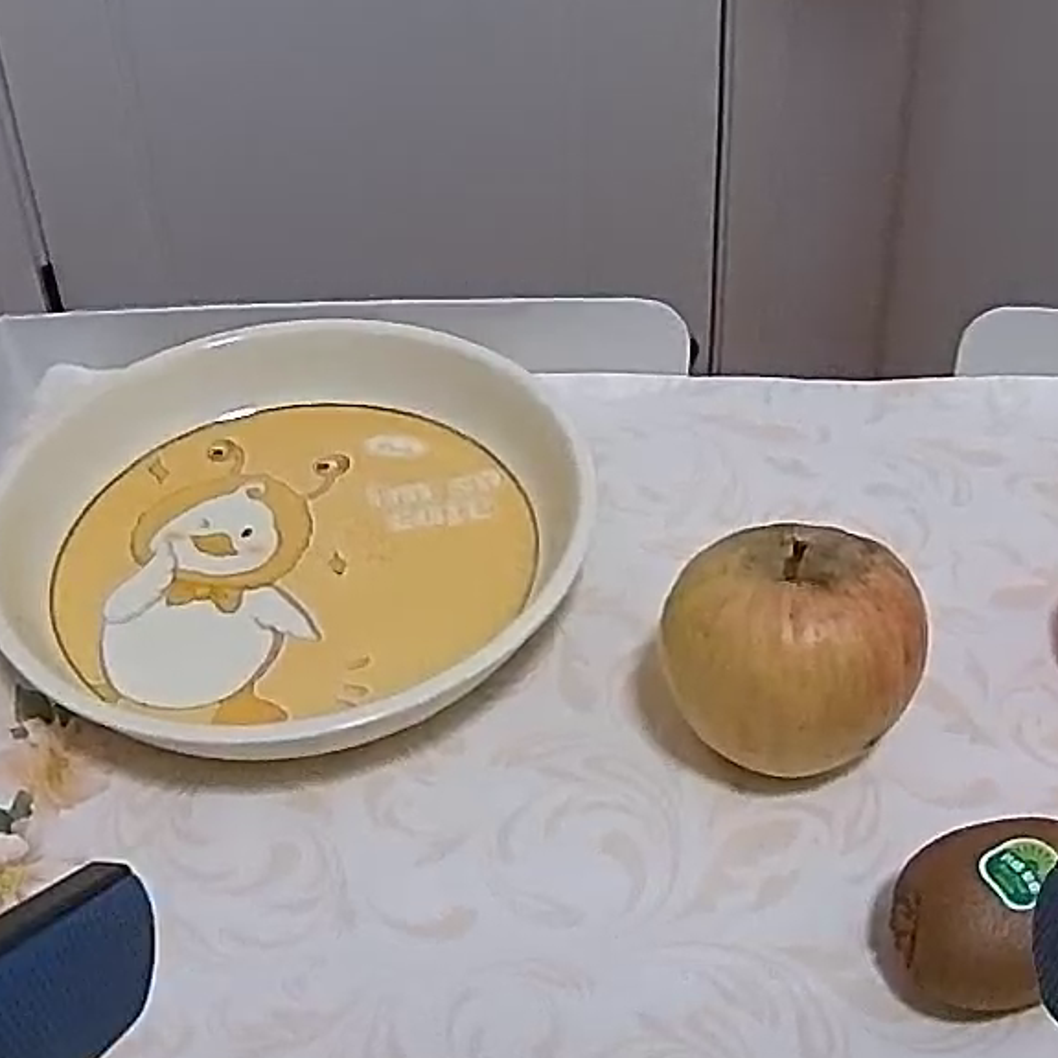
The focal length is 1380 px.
The kiwi lies, in relation to the large yellowish apple, on the right side of it in the image.
Considering only the image's vertical axis, the way the kiwi lies from the large yellowish apple is down.
